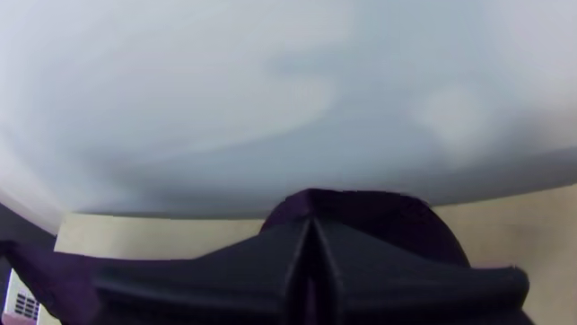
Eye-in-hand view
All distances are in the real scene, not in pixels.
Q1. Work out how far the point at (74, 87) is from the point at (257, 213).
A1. That's roughly 30.1 centimetres.

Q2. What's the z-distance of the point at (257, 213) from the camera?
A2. Approximately 44.8 centimetres.

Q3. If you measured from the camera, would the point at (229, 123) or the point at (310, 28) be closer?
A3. The point at (310, 28), I think.

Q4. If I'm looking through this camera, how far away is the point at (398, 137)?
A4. Close to 27.7 centimetres.

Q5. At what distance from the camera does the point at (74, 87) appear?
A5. The depth is 26.3 centimetres.

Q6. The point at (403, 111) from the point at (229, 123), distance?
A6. That's roughly 15.9 centimetres.

